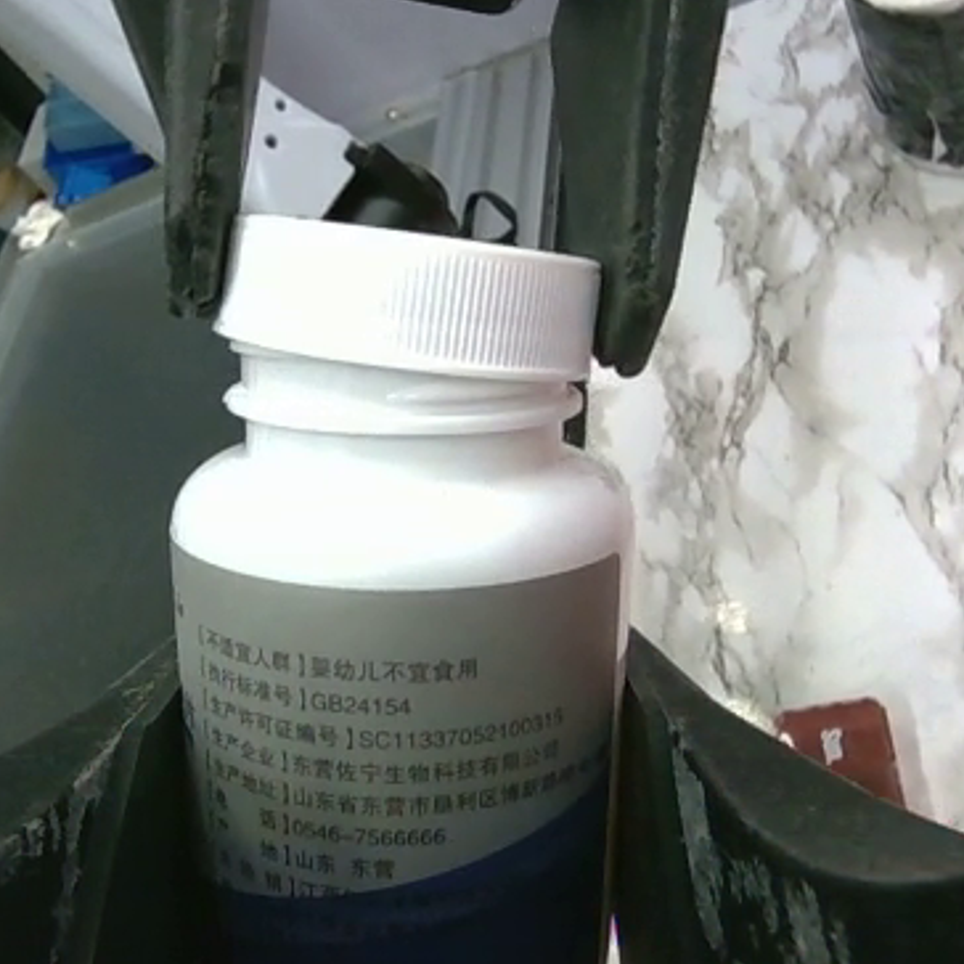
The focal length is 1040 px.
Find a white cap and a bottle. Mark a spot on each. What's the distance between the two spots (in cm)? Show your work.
White cap: at (319, 289), depth ≈ 9.3 cm
Bottle: at (401, 568), depth ≈ 9.3 cm
Gap in the image plane ≈ 2.6 cm
Depth gap = 9.3 − 9.3 = 0.0 cm
Distance = √(gap in the image plane² + depth gap²) = √(2.6² + 0.0²) = 2.6 cm
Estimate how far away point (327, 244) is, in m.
0.09
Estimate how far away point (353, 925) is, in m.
0.10
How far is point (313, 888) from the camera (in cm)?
10.2
